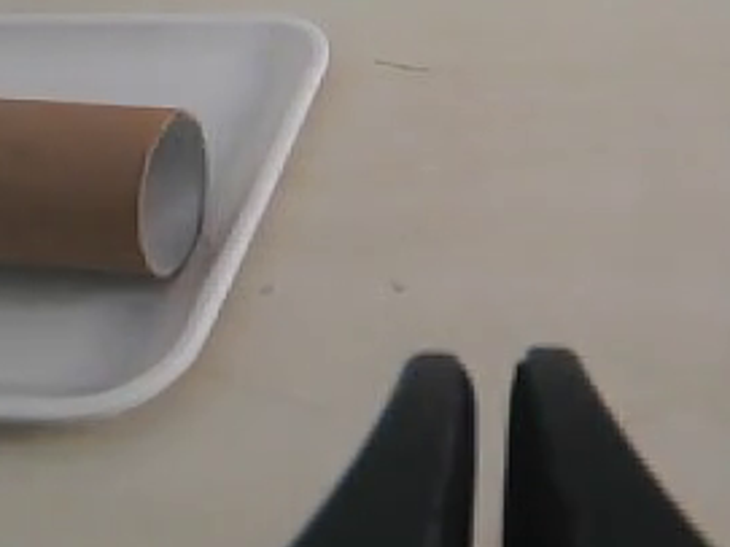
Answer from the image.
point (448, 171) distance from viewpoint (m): 0.44
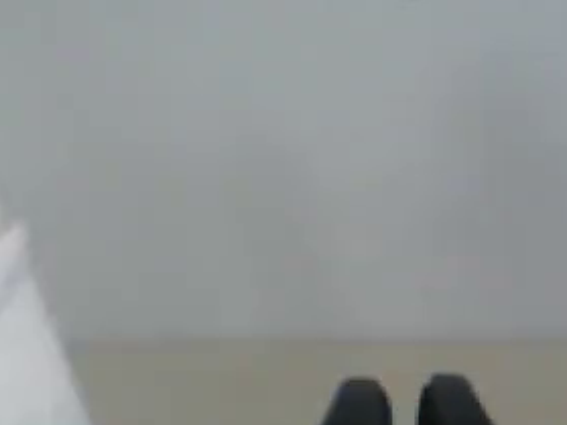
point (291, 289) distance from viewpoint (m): 0.95
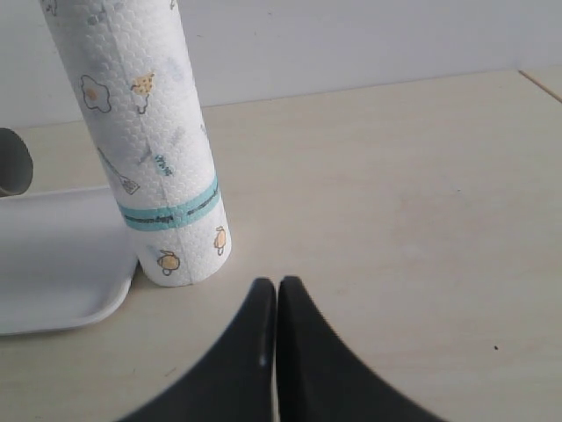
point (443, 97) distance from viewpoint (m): 0.62
